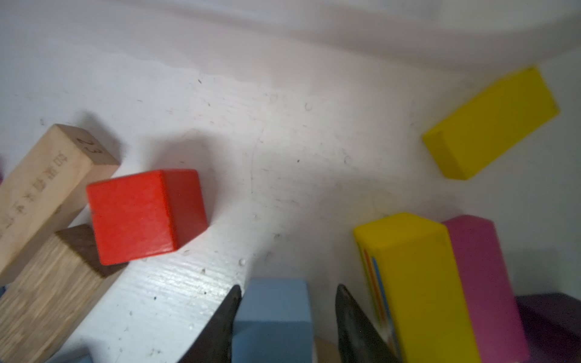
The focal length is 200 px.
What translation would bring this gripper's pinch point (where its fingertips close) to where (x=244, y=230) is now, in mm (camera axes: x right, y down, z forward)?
(-23, -26, 8)

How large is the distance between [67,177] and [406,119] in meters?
0.157

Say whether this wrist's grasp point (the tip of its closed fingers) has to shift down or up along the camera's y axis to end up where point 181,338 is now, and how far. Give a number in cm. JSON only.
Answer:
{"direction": "down", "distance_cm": 2.6}

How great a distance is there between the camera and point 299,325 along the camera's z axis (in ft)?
0.240

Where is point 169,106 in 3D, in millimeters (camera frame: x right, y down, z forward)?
(-59, -33, 100)

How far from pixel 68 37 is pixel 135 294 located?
123 mm

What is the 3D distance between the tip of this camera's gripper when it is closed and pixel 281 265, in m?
0.014

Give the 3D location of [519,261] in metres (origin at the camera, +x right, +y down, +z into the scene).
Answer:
(0.117, 0.039, 0.103)

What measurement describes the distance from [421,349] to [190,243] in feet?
0.351

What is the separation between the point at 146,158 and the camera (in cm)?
10.1

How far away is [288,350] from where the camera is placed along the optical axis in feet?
0.236

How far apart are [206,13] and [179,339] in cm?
15.1

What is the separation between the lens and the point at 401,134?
0.101 metres

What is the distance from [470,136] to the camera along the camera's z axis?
0.090 metres

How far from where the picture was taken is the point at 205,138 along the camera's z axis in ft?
0.330

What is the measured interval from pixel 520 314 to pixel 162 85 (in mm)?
200

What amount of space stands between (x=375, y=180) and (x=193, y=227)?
8.8cm

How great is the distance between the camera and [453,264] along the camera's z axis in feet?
0.246

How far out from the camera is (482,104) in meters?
0.089

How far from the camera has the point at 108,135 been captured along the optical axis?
100 millimetres

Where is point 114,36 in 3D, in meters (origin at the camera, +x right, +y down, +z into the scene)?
(-0.085, -0.065, 0.099)

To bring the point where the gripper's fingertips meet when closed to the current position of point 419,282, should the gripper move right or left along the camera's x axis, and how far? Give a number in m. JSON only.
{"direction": "right", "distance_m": 0.048}
